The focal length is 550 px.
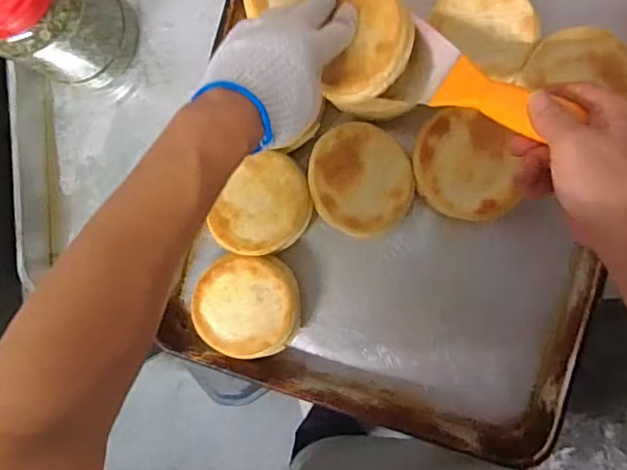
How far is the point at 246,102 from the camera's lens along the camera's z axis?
37.3 centimetres

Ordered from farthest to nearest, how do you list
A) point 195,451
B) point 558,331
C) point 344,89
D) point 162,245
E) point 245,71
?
point 195,451 → point 558,331 → point 344,89 → point 245,71 → point 162,245

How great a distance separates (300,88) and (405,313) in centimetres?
27.0

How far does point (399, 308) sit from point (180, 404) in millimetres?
1140

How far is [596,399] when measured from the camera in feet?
4.325

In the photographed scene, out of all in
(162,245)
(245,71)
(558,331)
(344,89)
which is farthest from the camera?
(558,331)

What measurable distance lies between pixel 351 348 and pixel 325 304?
0.052 metres

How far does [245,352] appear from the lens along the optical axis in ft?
1.786

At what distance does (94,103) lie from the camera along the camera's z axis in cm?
65.6

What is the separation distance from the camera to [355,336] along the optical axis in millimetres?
571

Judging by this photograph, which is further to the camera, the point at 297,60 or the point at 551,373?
the point at 551,373

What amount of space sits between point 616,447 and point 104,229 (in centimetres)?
134.3

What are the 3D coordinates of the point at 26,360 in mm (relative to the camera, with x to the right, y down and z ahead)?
(-149, 65, 275)

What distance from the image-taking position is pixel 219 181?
1.190ft

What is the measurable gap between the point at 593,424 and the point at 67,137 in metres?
1.276

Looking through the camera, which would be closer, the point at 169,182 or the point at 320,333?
the point at 169,182

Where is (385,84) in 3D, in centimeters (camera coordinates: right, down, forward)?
(6.3, -13.3, 48.9)

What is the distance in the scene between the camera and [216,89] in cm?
38.5

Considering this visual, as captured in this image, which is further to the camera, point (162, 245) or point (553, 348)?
point (553, 348)

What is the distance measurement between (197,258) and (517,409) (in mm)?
361

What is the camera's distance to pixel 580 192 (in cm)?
37.6

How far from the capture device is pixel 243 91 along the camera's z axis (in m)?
0.378

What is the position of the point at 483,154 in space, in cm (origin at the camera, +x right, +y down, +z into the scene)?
(15.6, -7.4, 51.3)
